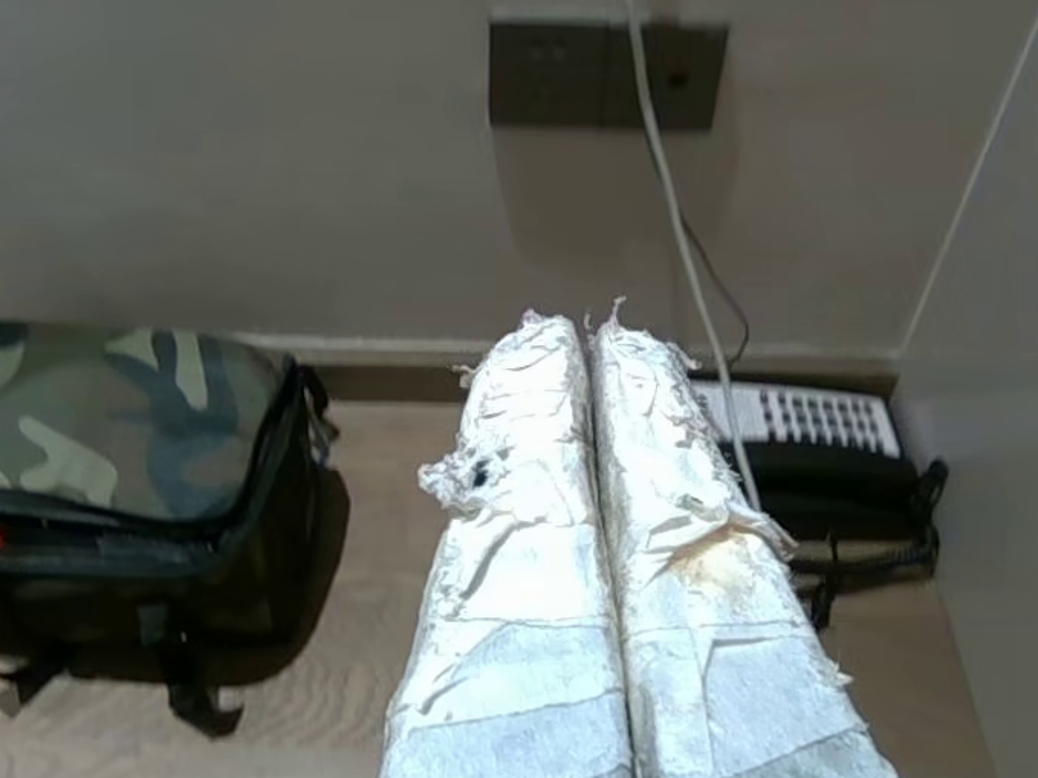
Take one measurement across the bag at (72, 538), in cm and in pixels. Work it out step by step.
Physical size ≈ 29.3 cm
Endpoints: (47, 681), (109, 331)
Size in the image = √((109 − 47)² + (681 − 331)²) = 355 px
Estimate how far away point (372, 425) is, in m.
1.00
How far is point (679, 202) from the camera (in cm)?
84.2
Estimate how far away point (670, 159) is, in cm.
80.9
